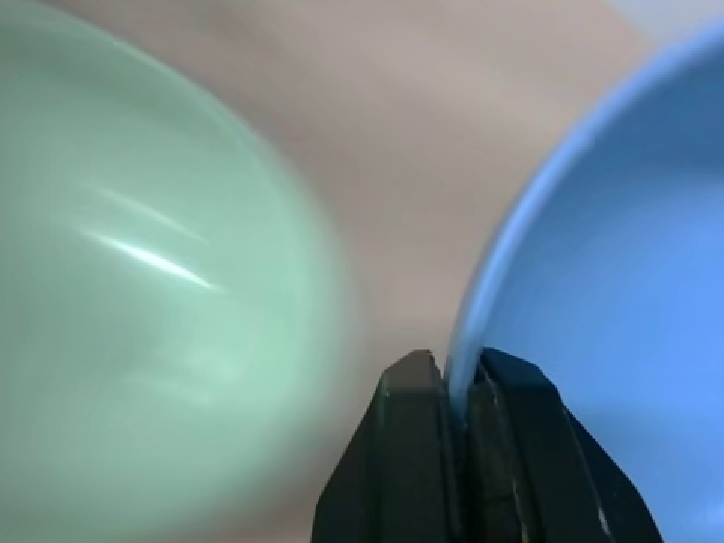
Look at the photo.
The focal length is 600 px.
Is pixel (702, 324) set back farther from the camera than pixel (538, 525)?
A. Yes
B. No
A
the depth at pixel (562, 498)?
A. 1.5 cm
B. 3.0 cm
C. 6.1 cm
D. 0.7 cm
C
Distance from pixel (596, 300) to pixel (538, 525)?
A. 13.2 cm
B. 6.2 cm
C. 9.0 cm
B
Pixel (508, 245) or pixel (596, 300): which one is nearer the camera?
A. pixel (508, 245)
B. pixel (596, 300)
A
Estimate the camera's range to pixel (527, 455).
A. 3.2 cm
B. 6.6 cm
B
Calculate the distance from pixel (508, 245) to pixel (562, 498).
A. 1.0 cm
B. 1.9 cm
C. 3.5 cm
C
Tell me the distance from the camera to pixel (532, 208).
A. 8.1 cm
B. 16.9 cm
C. 35.6 cm
D. 3.8 cm
A
Measure how far pixel (702, 324) and pixel (527, 455) are from each other.
A. 7.3 cm
B. 29.1 cm
C. 14.5 cm
A
